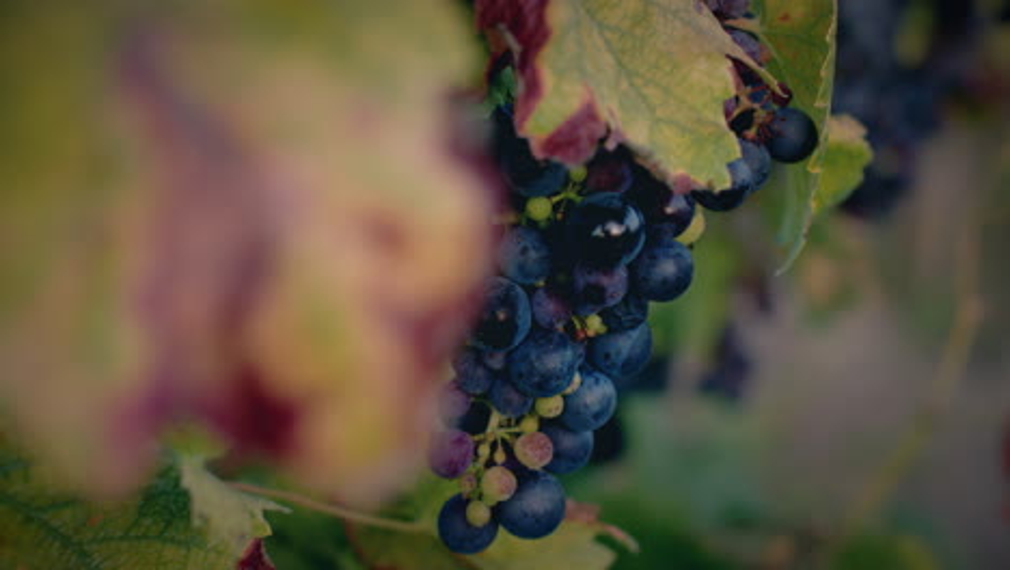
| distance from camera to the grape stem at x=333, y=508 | 259 millimeters |
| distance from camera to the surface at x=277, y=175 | 160 millimeters |
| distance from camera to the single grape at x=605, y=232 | 218 millimeters |
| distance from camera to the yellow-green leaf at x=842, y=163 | 274 millimeters |
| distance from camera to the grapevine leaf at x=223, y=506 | 205 millimeters |
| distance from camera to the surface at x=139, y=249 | 160 millimeters |
